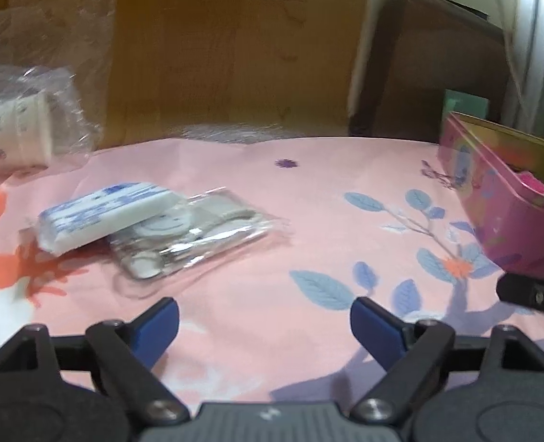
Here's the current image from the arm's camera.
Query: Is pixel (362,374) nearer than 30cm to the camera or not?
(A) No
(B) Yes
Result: (B) Yes
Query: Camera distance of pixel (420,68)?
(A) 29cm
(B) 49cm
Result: (B) 49cm
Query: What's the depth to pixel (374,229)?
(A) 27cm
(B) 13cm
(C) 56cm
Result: (A) 27cm
